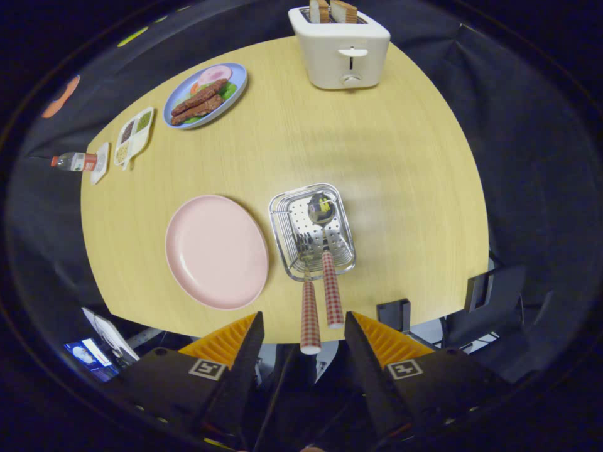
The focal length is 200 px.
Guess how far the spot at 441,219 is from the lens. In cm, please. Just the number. 26.6
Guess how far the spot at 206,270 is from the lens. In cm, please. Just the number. 32.1
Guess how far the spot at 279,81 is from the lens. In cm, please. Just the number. 29.5
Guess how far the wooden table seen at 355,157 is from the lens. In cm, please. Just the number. 28.4
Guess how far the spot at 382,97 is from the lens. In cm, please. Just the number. 27.2
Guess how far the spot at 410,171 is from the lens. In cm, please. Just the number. 27.2
